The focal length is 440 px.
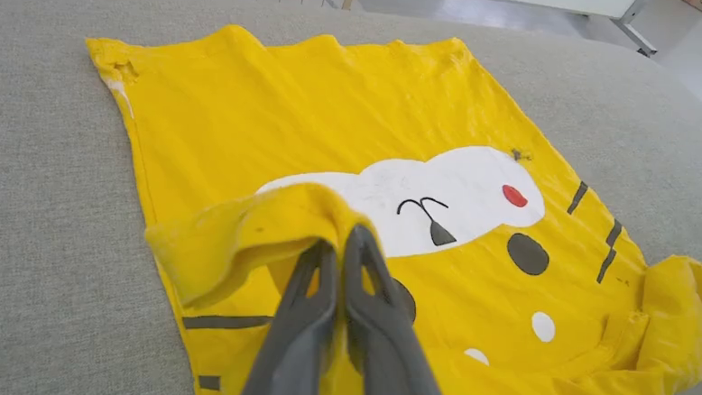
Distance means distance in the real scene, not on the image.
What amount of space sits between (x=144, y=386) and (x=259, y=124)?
17.7 cm

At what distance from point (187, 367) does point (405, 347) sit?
17.1 cm

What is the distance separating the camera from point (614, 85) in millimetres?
576

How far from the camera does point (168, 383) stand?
0.647 ft

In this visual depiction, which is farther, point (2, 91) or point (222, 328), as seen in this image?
point (2, 91)

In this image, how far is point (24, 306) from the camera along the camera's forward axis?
0.190m

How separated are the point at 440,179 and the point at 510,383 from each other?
15.2 centimetres

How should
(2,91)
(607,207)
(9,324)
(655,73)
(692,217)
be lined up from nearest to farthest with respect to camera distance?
(9,324) < (2,91) < (607,207) < (692,217) < (655,73)

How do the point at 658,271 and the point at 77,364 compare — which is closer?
the point at 77,364

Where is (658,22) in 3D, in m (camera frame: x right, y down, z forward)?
(1.379, -0.789, 2.027)

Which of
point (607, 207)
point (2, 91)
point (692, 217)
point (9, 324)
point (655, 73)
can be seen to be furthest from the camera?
point (655, 73)

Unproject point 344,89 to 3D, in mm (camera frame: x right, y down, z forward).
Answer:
(-5, -86, 352)

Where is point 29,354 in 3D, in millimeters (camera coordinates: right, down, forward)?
(-141, 69, 180)

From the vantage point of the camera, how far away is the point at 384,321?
0.075 metres

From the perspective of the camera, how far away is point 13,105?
24.9 cm

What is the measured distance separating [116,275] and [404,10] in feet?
3.818

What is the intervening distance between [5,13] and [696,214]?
0.627m

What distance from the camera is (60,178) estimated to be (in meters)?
0.231

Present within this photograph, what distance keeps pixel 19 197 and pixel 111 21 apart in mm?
171

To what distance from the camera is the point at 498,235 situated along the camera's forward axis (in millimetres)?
308

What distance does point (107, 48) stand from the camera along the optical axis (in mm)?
291

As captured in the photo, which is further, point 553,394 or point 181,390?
point 553,394

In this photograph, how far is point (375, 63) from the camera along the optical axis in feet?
1.278
